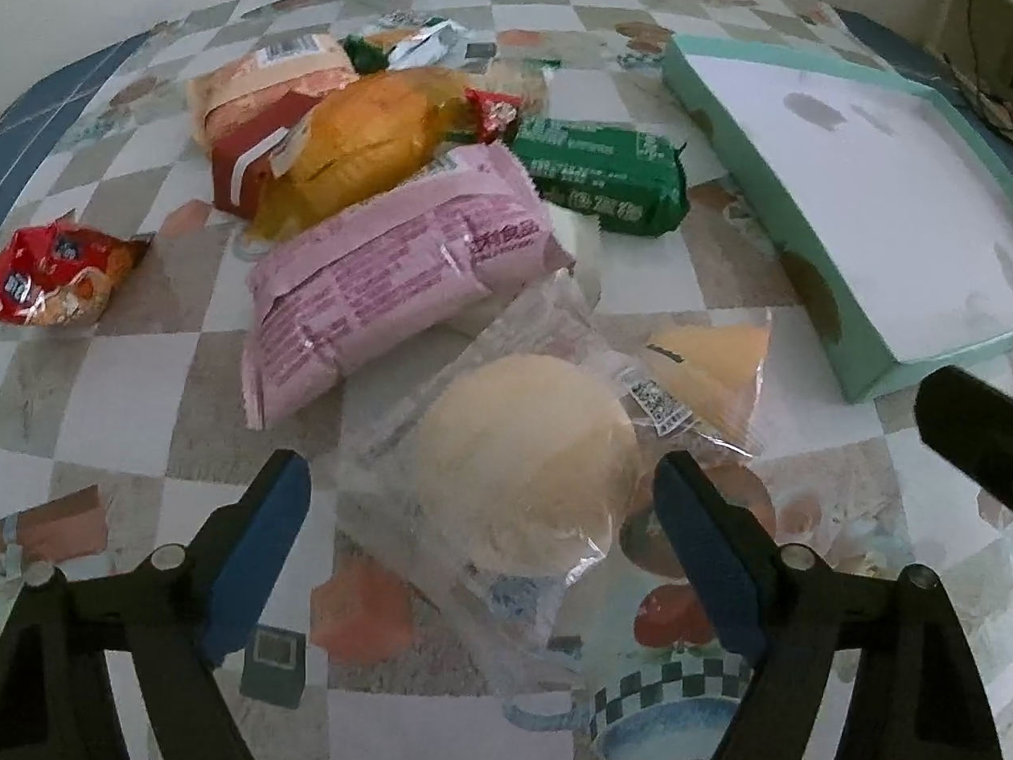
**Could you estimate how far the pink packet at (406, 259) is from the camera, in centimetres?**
The depth is 12.6 centimetres.

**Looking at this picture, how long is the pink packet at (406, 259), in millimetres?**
Best guess, 95 millimetres.

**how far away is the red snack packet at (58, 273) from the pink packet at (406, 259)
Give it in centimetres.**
Just about 15.0 centimetres.

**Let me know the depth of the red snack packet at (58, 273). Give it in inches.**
Around 5.6 inches.

